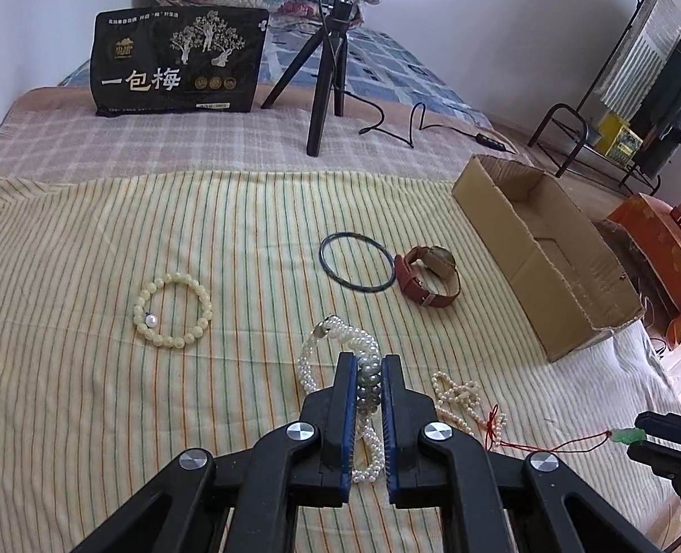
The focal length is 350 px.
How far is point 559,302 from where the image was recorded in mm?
272

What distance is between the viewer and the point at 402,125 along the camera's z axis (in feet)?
1.722

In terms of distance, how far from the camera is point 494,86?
5.430 feet

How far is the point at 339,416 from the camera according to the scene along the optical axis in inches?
3.30

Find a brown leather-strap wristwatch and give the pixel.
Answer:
(430, 276)

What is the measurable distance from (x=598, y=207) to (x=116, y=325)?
7.244 ft

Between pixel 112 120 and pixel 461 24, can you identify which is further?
pixel 461 24

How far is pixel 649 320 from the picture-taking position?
1.026m

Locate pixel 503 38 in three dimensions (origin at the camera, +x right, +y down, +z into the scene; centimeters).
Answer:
(85.8, -130.6, 139.4)

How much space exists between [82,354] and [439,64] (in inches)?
75.04

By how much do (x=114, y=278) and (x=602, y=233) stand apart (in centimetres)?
185.8

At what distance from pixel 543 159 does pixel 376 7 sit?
1.269m

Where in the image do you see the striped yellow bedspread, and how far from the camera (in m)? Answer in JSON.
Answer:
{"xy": [85, 371], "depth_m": 0.172}

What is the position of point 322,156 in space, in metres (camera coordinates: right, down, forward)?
(-0.024, -0.146, 0.405)

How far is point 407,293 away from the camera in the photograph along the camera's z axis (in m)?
0.288

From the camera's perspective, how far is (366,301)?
0.273m

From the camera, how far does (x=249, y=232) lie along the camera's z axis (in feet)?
0.938

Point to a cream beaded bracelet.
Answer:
[172,311]

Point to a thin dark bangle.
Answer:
(358, 262)

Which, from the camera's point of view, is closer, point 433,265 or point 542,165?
point 433,265

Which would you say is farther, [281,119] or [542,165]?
[542,165]
